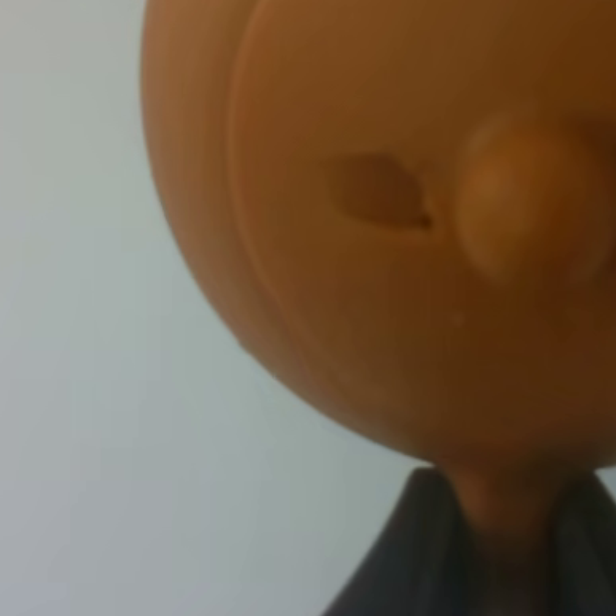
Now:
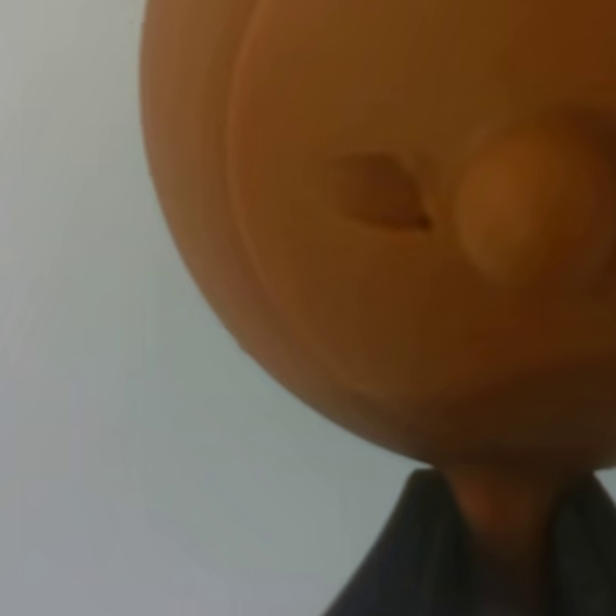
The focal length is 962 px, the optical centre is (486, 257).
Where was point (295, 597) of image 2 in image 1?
out of view
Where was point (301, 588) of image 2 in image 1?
out of view
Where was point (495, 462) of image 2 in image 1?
moved
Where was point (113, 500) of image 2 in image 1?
out of view
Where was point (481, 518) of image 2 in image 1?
moved
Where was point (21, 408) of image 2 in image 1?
out of view
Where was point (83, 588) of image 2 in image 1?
out of view
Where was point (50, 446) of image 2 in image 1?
out of view
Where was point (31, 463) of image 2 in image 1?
out of view
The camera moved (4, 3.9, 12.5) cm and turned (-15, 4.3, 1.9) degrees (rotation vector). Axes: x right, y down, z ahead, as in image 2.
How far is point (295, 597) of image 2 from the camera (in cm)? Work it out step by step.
Same point in image 1: out of view, so can't triangulate
Depth ≈ 24.5 cm
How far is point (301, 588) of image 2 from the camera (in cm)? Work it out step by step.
Same point in image 1: out of view, so can't triangulate
Depth ≈ 24.4 cm
